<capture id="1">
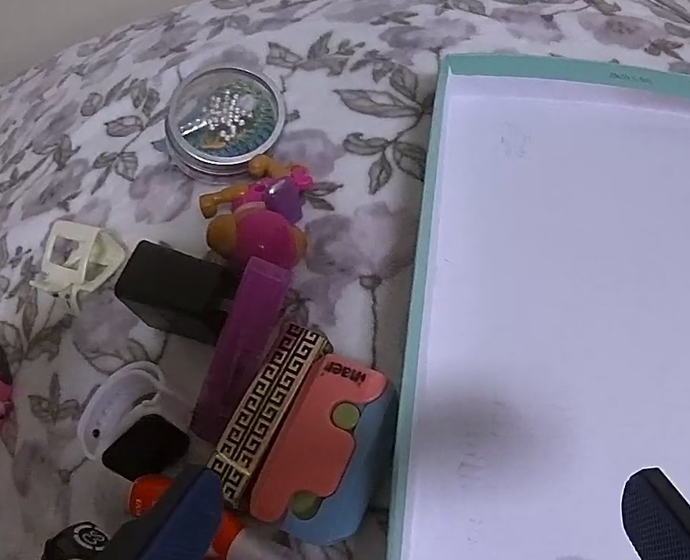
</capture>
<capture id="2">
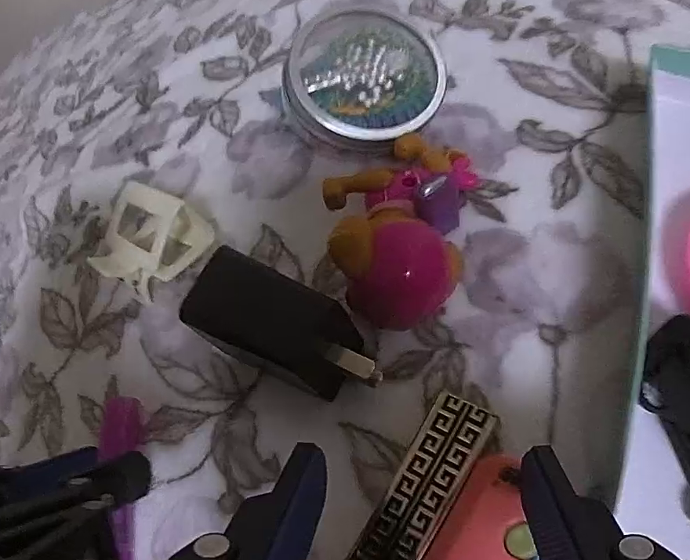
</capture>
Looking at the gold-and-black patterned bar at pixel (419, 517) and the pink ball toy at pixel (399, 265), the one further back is the pink ball toy.
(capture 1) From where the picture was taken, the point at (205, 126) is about 0.25 m away.
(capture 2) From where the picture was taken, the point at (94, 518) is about 0.10 m away.
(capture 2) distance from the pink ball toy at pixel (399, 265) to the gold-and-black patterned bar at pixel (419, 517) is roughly 0.08 m
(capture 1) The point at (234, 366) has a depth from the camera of 0.19 m.
